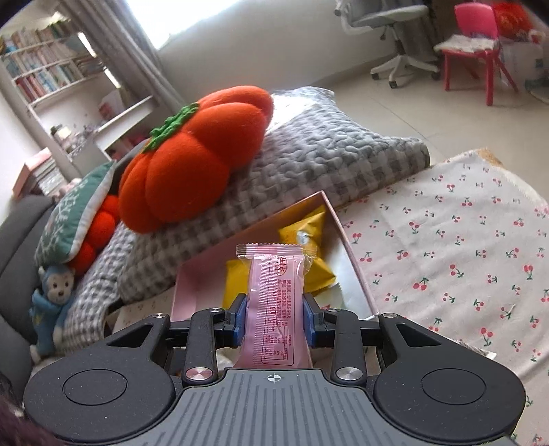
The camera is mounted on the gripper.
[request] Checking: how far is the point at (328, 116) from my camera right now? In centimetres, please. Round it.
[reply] 44 cm
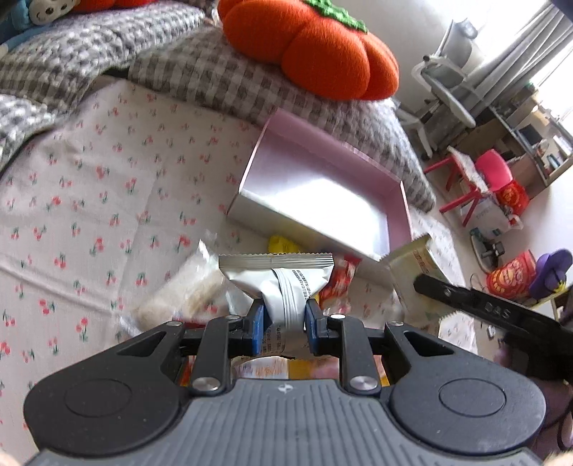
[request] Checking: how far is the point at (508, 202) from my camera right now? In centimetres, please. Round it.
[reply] 121 cm
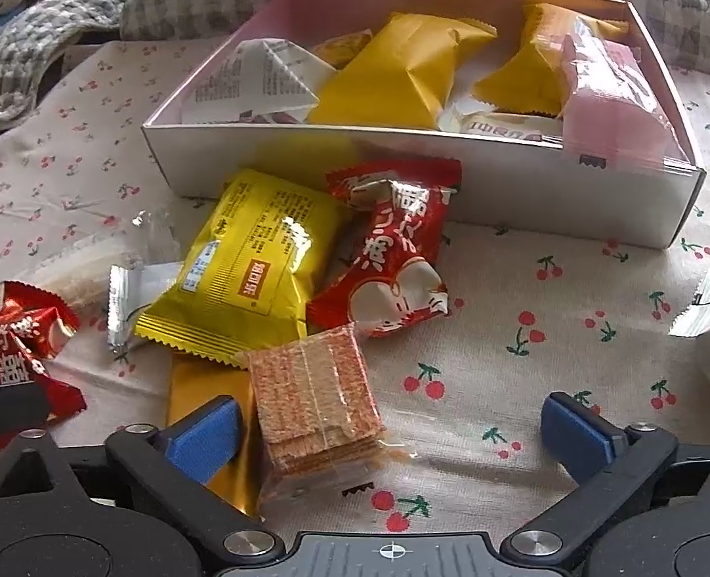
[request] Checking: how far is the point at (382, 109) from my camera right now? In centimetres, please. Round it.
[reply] 22 cm
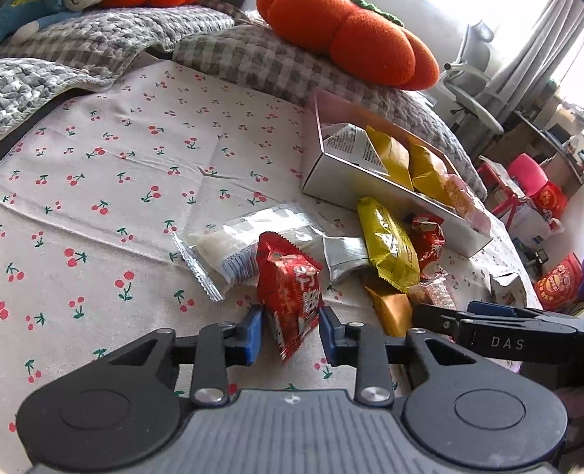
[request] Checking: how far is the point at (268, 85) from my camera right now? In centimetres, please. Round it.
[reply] 37 cm
